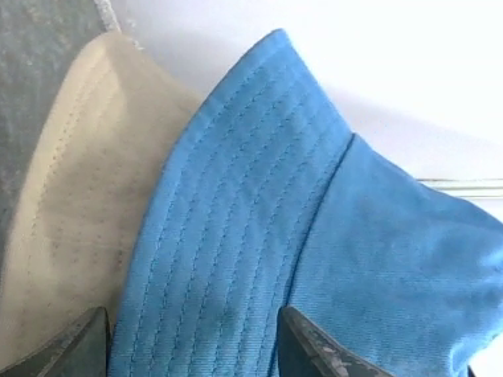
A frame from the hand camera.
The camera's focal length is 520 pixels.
Q1. What forward distance along the tool axis separates the fingertips from the blue hat seen at (277,210), in millimeters?
A1. About 35 mm, forward only.

Q2. left/right distance from the fingertips to the blue hat seen at (277,210)
Answer in millimeters.
A2. Approximately 28 mm to the right.

Q3. Lateral shift needed to align the end effector with the beige brim seen at (118,117), in millimeters?
A3. 24 mm to the left, approximately.

Q4. The beige brim seen at (118,117) — how far ahead of the fingertips along the approach axis, in millimeters?
A4. Approximately 64 mm.

